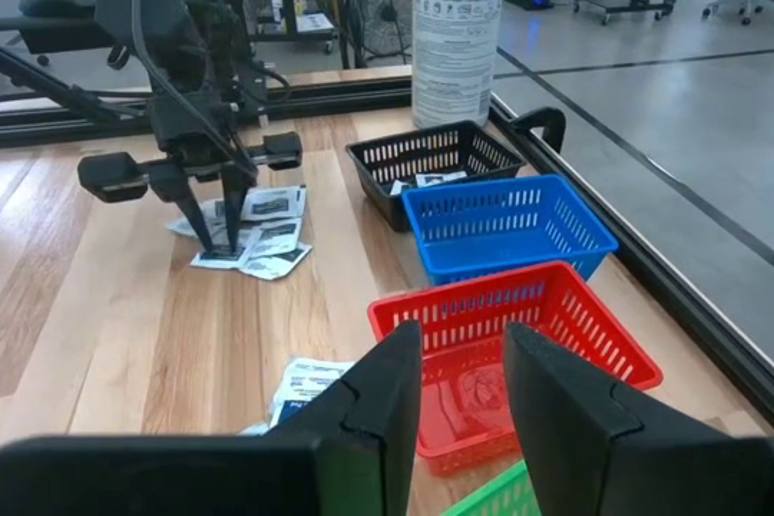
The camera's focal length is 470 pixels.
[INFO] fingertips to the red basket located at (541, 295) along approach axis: 22.2 cm
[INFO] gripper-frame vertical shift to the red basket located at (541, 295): 9.4 cm down
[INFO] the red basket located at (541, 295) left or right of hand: right
